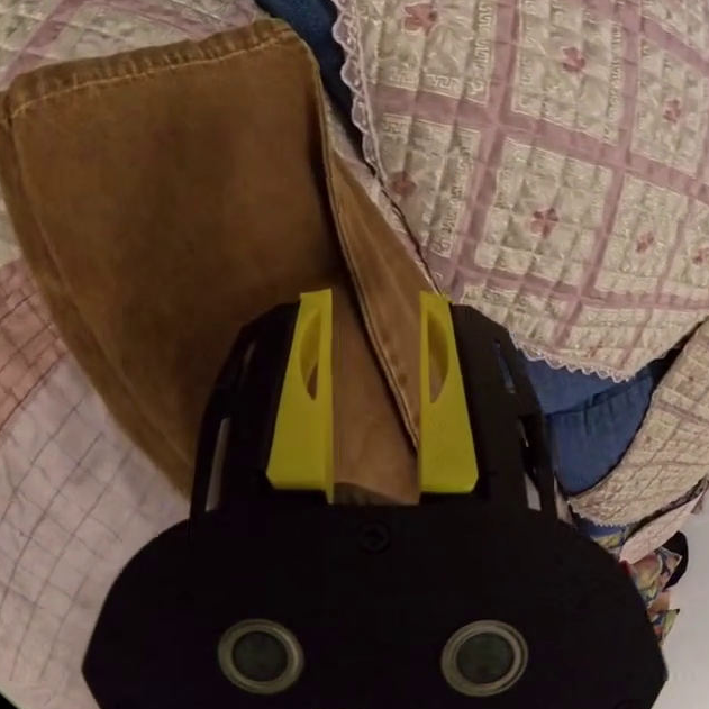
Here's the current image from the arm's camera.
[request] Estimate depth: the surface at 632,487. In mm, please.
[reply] 952 mm
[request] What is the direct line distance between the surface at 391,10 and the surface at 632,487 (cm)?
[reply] 166.0 cm
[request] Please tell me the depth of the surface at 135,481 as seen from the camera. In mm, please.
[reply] 197 mm
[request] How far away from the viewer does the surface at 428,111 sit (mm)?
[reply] 336 mm
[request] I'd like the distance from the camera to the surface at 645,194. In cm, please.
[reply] 34.7 cm
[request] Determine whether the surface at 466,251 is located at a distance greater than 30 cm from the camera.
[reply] Yes
